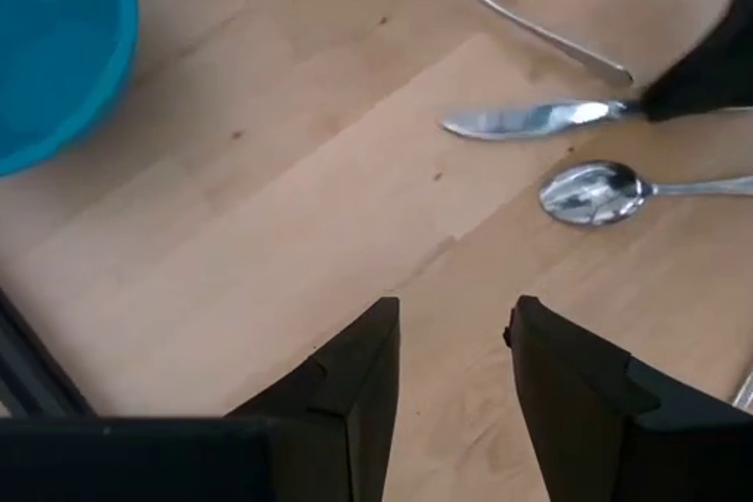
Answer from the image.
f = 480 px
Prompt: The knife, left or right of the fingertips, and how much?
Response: Right by 6.1 centimetres

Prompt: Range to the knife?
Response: About 29.3 centimetres

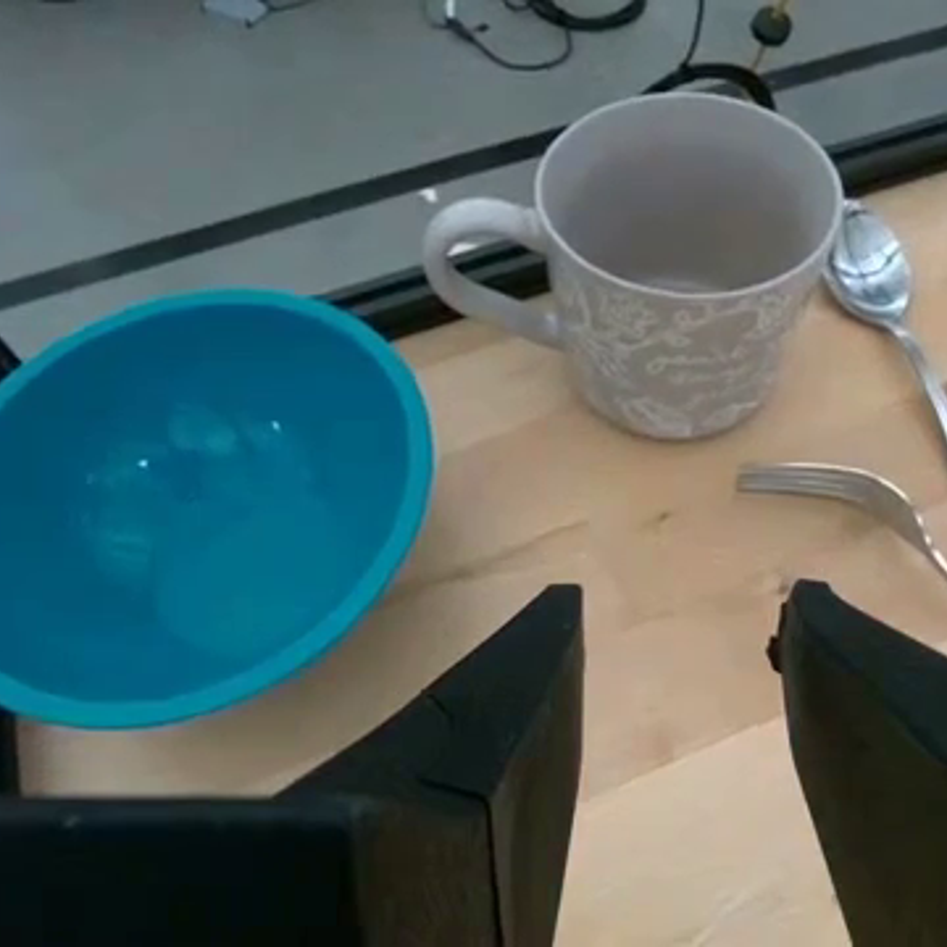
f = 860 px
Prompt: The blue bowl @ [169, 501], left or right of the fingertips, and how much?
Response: Left by 16.5 centimetres

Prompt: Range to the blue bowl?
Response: About 30.6 centimetres

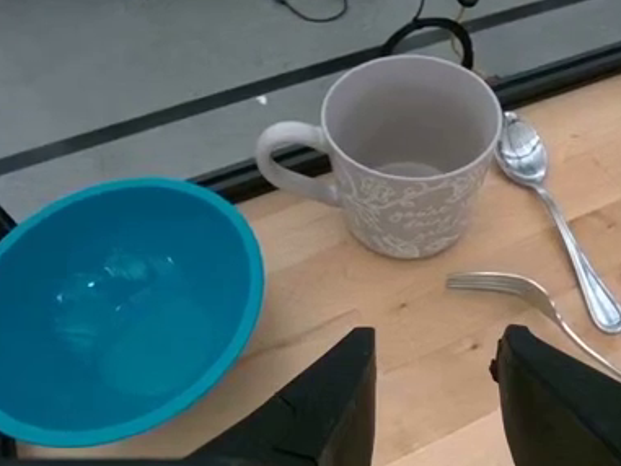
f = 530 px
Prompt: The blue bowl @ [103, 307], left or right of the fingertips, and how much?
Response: Left by 17.9 centimetres

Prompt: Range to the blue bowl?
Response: About 31.6 centimetres

